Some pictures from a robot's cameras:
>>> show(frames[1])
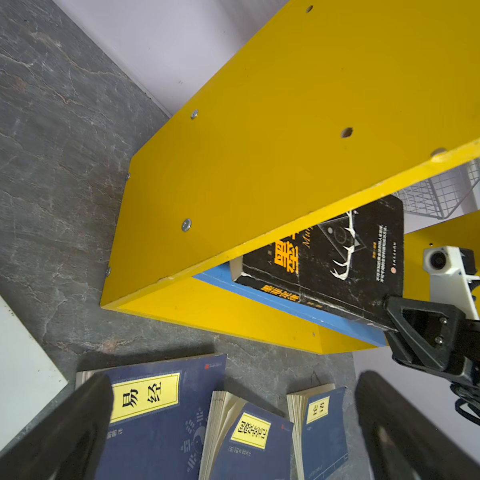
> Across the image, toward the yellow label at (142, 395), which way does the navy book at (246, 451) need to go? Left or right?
Left
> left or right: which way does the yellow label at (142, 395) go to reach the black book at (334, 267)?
Right
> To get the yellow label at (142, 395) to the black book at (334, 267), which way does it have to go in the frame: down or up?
Up
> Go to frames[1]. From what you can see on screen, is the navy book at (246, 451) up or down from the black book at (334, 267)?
Down
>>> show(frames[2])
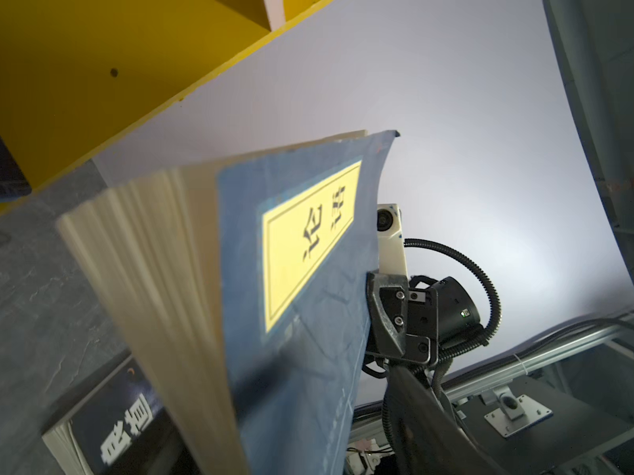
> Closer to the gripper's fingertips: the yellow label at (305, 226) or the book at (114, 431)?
The yellow label
